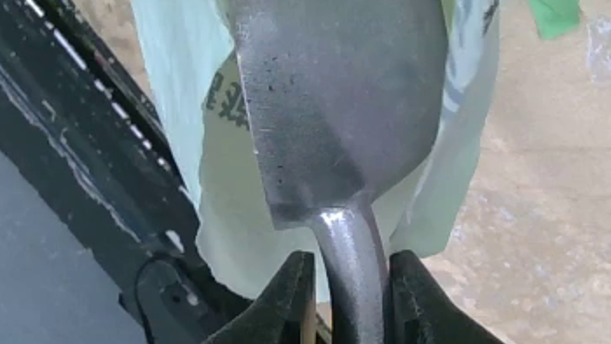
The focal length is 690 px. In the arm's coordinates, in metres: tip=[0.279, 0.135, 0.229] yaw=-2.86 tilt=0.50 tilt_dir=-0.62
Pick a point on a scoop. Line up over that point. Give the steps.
Scoop: at (334, 0)
Where the gripper would land: (501, 10)
Gap right in the image ≈ -0.001 m
Gap up in the image ≈ 0.059 m
Image right, in the arm's axes = (cos(yaw), sin(yaw)) = (cos(-2.86), sin(-2.86)) = (-0.961, -0.278)
Image up, in the arm's axes = (-sin(yaw), cos(yaw)) = (0.278, -0.961)
Move = gap right * image right + gap up * image up = -0.001 * (-0.961, -0.278) + 0.059 * (0.278, -0.961) = (0.017, -0.056) m
Goal = tip + move = (0.279, 0.135) + (0.017, -0.056) = (0.296, 0.079) m
Distance to move = sqrt(0.017^2 + (-0.056)^2) = 0.059 m
Lined up before the move (within 0.02 m)? 0.059 >= 0.02, so no
